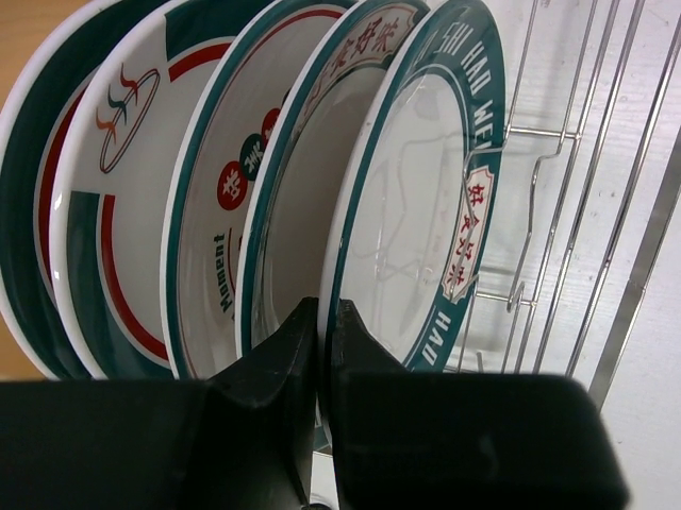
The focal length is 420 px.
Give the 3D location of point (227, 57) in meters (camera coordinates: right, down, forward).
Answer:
(-0.034, -0.060, 0.122)

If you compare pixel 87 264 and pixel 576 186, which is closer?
pixel 87 264

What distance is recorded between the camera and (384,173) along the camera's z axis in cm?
19.6

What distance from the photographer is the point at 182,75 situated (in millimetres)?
154

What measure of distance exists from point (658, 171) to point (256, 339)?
0.877ft

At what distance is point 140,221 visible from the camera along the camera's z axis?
15.4 cm

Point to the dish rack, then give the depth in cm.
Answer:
(596, 160), 25.9 cm

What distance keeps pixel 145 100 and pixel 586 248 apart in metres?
0.273

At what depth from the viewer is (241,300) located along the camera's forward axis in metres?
0.119

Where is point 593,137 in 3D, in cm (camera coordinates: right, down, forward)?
(15.7, -7.7, 25.8)

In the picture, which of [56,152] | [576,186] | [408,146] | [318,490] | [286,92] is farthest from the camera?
[318,490]

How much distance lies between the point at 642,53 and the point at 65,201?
0.300m

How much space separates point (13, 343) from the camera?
0.578 feet

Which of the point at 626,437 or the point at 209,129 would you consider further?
the point at 626,437

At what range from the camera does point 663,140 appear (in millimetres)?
250

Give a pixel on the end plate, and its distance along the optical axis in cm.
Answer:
(426, 213), 23.5 cm

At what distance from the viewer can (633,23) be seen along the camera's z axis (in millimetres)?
236

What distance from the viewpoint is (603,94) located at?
0.250 m

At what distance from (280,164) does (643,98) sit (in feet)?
0.802
